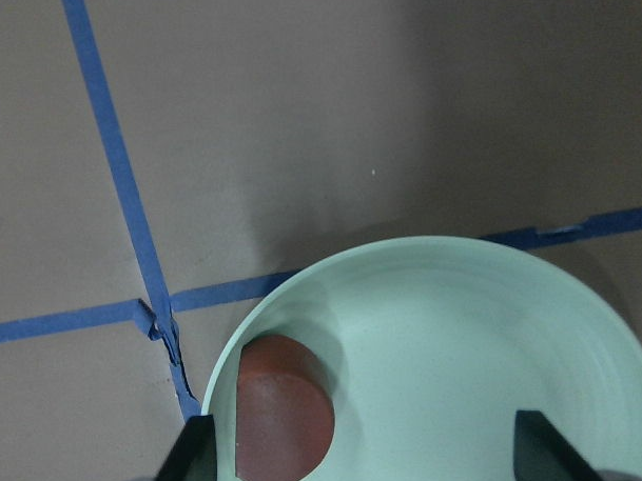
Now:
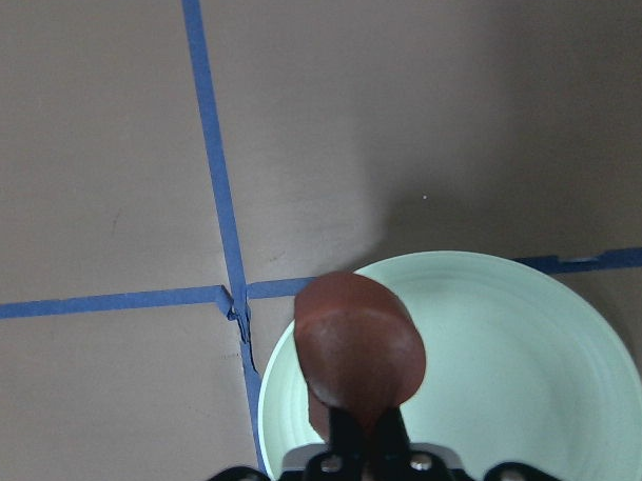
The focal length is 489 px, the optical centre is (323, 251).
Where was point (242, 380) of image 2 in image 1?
[178, 410]
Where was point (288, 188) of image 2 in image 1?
[207, 174]
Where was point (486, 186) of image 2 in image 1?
[445, 151]
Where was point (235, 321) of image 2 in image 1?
[160, 340]
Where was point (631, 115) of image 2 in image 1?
[609, 49]
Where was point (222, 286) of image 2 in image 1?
[140, 300]
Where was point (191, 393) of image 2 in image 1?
[118, 432]
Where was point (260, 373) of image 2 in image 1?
[199, 398]
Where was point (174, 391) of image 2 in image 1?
[97, 432]
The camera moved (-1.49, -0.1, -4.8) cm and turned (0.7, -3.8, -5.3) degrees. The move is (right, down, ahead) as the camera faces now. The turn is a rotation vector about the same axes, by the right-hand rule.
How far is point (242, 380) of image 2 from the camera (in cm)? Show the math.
Same point in image 1: (178, 410)
Lens distortion: small
Without the rotation = (178, 410) rotated by (-0.7, 3.8, 5.3) degrees = (198, 401)
Shift in x = 198 - 242 = -44 px
Pixels from centre = 198 - 323 = -125 px
Depth = (focal length * move right - pixels from centre * move ahead) / shift = (489 * (-1.49) - (-125) * (-4.8)) / (-44) = (-728.61 - 600) / (-44) = -1328.61 / (-44) = 30.2 cm
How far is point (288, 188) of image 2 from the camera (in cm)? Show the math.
Same point in image 1: (207, 174)
Lens distortion: small
Without the rotation = (207, 174) rotated by (-0.7, 3.8, 5.3) degrees = (248, 172)
Shift in x = 248 - 288 = -40 px
Pixels from centre = 248 - 323 = -75 px
Depth = (focal length * move right - pixels from centre * move ahead) / shift = (489 * (-1.49) - (-75) * (-4.8)) / (-40) = (-728.61 - 360) / (-40) = -1088.61 / (-40) = 27.2 cm
